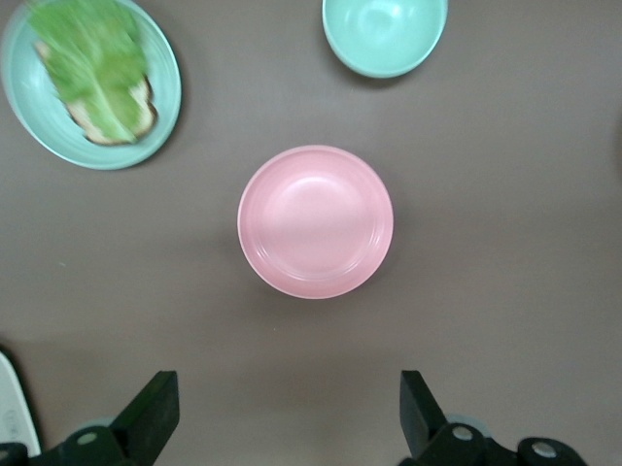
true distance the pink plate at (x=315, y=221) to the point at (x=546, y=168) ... 31.5 centimetres
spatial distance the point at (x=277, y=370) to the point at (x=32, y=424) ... 35.6 centimetres
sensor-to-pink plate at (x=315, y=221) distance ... 50.0 centimetres
